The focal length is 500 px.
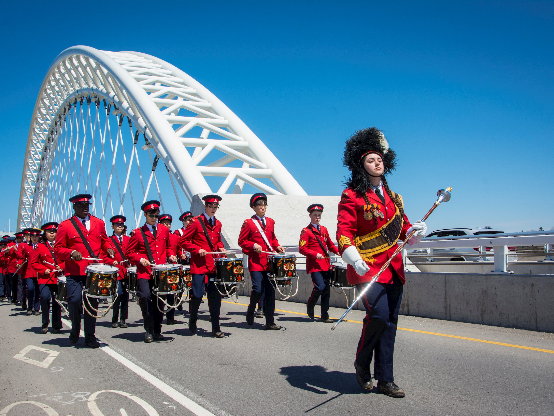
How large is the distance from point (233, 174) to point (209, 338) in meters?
14.3

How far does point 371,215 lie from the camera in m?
4.03

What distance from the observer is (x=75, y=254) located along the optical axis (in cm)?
618

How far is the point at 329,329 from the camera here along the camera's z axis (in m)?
7.33

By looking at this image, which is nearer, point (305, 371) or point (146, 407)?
point (146, 407)

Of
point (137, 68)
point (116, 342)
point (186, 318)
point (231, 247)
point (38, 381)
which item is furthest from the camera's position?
point (137, 68)

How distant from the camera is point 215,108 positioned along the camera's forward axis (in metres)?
25.7

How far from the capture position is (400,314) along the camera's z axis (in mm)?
8868

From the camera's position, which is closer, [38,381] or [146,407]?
[146,407]

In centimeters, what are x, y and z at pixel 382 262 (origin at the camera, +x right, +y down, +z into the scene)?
(84, 44, 401)

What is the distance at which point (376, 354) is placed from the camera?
3991 mm

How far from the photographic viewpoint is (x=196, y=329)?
7831 millimetres

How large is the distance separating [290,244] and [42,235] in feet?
22.7

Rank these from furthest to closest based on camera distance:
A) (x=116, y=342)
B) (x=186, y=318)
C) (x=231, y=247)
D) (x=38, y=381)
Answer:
1. (x=231, y=247)
2. (x=186, y=318)
3. (x=116, y=342)
4. (x=38, y=381)

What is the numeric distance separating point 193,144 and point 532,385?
18816 millimetres

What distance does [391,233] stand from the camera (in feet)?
13.5

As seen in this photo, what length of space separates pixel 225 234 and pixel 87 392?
952 cm

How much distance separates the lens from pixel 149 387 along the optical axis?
4.37 m

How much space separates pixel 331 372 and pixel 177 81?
24796 millimetres

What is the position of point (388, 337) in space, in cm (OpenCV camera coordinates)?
(88, 102, 394)

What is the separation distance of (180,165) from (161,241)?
1231 cm

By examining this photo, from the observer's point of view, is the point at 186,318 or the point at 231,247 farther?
the point at 231,247

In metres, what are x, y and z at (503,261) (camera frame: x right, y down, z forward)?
(3.28, 0.78, 7.28)
